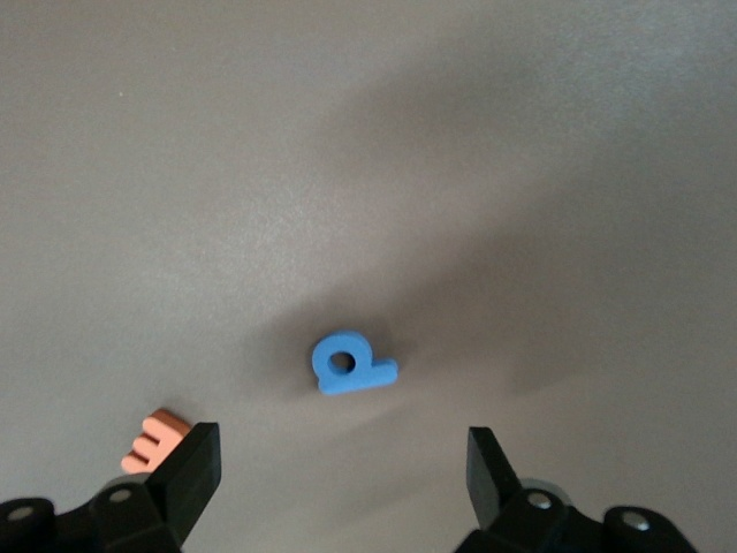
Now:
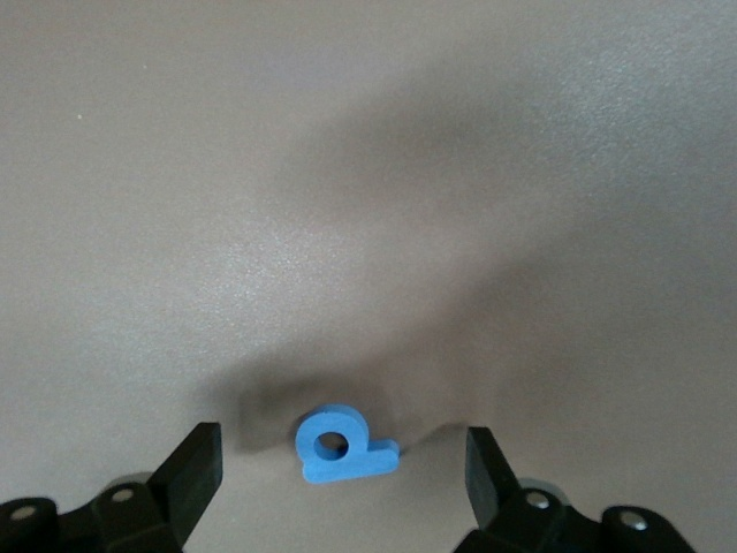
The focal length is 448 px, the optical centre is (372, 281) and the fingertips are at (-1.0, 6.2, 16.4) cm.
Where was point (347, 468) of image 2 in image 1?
[354, 381]
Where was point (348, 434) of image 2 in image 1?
[355, 353]
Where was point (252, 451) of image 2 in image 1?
[275, 372]
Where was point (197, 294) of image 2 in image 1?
[225, 243]
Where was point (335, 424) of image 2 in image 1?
[344, 345]
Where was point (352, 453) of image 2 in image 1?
[359, 369]
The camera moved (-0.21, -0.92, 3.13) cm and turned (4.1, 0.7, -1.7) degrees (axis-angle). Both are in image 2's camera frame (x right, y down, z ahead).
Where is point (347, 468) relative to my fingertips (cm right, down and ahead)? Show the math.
In image 1: (354, 381)
Lens distortion: small
Corrected for the turn = (354, 381) rotated by (-4.1, -0.7, 1.7) degrees = (345, 415)
Parallax in y = 415 - 468 = -53 px
Pixels from centre = 415 - 281 = 134 px
Depth = (focal length · move down - pixels from centre · move ahead) / parallax = (448 · (-0.92) - 134 · 3.13) / (-53) = (-412.16 - 419.42) / (-53) = -831.58 / (-53) = 15.7 cm
Right of the camera = (x - centre x) · depth / focal length = (347 - 372) · 15.7 / 448 = -0.9 cm
Down from the camera = (y - centre y) · depth / focal length = (468 - 281) · 15.7 / 448 = 6.6 cm
Offset = (right, down, depth) - fingertips = (-0.9, 6.6, 15.7) - (-1.0, 6.2, 16.4) = (0.1, 0.4, -0.7) cm
Would closing now pinch that exact spot? yes
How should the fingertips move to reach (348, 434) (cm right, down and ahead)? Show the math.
In image 1: (355, 353)
Lens distortion: small
Corrected for the turn = (355, 353) rotated by (-4.1, -0.7, 1.7) degrees = (347, 386)
Parallax in y = 386 - 434 = -48 px
Pixels from centre = 386 - 281 = 105 px
Depth = (focal length · move down - pixels from centre · move ahead) / parallax = (448 · (-0.92) - 105 · 3.13) / (-48) = (-412.16 - 328.65) / (-48) = -740.81 / (-48) = 15.4 cm
Right of the camera = (x - centre x) · depth / focal length = (348 - 372) · 15.4 / 448 = -0.8 cm
Down from the camera = (y - centre y) · depth / focal length = (434 - 281) · 15.4 / 448 = 5.3 cm
Offset = (right, down, depth) - fingertips = (-0.8, 5.3, 15.4) - (-1.0, 6.2, 16.4) = (0.2, -0.9, -1.0) cm
Would closing now pinch that exact spot? maybe
